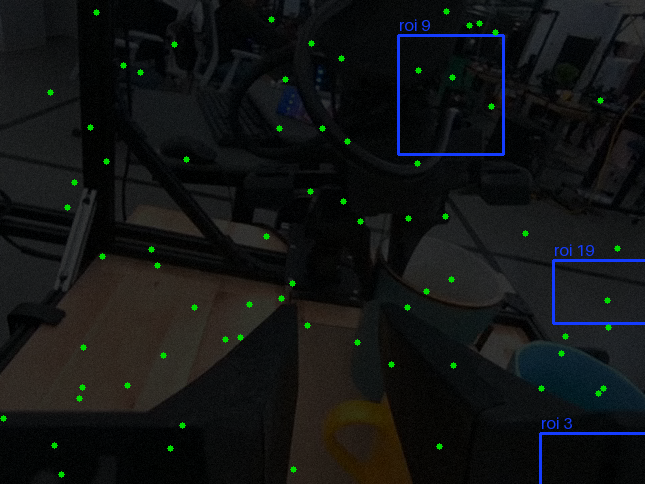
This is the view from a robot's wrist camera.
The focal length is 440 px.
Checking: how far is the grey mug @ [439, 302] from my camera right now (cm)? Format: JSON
{"value_cm": 29.5}
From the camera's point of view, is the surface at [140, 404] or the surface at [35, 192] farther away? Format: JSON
{"value": "surface at [35, 192]"}
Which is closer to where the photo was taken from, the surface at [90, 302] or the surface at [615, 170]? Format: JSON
{"value": "surface at [90, 302]"}
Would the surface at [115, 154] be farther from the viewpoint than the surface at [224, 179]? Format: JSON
{"value": false}
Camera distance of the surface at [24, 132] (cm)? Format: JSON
{"value_cm": 315.0}
